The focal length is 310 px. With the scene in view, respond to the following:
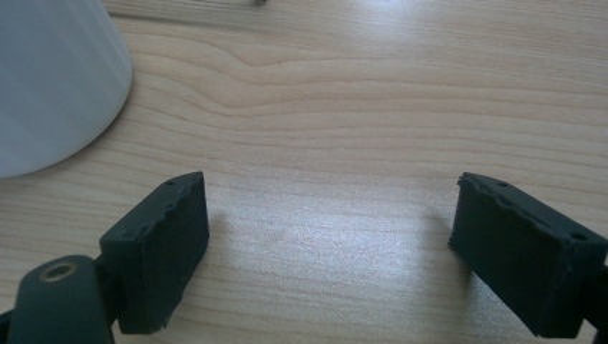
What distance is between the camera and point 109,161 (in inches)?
4.64

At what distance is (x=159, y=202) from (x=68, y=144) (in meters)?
0.065

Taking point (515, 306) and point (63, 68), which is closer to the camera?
point (515, 306)

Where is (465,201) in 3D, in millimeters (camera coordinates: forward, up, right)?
(82, -8, 42)

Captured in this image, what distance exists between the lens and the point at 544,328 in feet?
0.200

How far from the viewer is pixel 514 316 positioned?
0.093m

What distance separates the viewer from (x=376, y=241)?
10.3cm

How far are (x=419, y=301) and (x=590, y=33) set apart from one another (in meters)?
0.161

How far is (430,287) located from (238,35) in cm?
13.7

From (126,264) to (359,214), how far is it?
0.235ft

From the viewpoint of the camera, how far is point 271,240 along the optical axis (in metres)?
0.104

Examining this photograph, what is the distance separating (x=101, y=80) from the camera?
11.0 centimetres

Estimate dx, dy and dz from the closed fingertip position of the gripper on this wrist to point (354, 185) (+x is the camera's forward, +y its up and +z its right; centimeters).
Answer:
(0.1, 0.1, 1.0)

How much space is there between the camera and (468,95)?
0.134 metres

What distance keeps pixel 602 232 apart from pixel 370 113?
0.089m

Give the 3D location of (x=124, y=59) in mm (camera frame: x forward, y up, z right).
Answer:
(126, 46, -73)

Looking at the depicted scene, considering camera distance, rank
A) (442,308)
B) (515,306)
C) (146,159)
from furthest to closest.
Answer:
(146,159), (442,308), (515,306)

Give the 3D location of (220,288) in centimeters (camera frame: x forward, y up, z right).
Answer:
(9.6, -3.6, -2.6)

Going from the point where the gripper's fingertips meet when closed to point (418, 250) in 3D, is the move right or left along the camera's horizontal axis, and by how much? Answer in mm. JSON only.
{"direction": "right", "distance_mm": 29}

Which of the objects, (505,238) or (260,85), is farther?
(260,85)

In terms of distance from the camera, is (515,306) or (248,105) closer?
(515,306)

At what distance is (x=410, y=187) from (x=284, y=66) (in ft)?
0.253

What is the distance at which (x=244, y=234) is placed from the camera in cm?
10.5

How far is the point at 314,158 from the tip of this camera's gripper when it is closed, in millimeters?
14

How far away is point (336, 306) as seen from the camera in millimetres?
94

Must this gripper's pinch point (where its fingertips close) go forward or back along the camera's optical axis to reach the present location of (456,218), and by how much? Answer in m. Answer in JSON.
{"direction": "back", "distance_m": 0.025}

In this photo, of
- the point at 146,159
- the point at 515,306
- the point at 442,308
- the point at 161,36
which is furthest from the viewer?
the point at 161,36
